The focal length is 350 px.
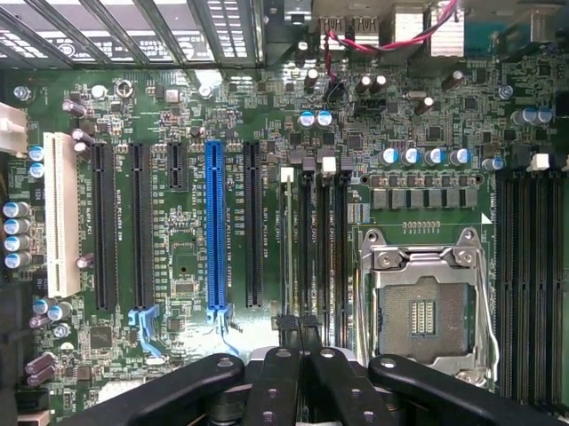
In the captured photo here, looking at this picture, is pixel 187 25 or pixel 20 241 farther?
pixel 20 241

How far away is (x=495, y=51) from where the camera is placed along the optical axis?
19.9 cm

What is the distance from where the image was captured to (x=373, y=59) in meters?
0.194

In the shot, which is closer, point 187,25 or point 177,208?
point 187,25

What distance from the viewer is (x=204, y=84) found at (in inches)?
7.65

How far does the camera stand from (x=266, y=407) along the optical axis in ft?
0.255

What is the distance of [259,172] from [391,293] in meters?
0.101

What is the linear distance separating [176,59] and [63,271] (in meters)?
0.126

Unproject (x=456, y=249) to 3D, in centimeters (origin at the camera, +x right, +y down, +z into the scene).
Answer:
(9.8, 1.9, 19.7)

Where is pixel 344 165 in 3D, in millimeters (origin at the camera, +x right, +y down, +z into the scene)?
(31, -27, 180)

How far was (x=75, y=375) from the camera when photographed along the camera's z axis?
0.196 metres

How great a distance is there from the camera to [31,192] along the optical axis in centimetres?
19.1

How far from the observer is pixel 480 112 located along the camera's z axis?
0.201 metres

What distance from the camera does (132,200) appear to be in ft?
0.637

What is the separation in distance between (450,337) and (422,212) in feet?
0.243

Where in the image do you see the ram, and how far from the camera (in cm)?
(289, 249), 19.7 cm

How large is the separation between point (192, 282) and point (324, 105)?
12.5 centimetres

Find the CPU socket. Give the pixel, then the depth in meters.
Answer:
(427,311), 0.199 meters

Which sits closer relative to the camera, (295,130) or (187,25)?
(187,25)
